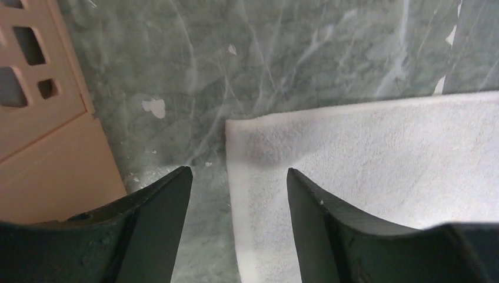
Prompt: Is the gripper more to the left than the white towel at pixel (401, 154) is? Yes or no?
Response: Yes

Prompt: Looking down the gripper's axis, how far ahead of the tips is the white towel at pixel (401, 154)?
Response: 0.027 m

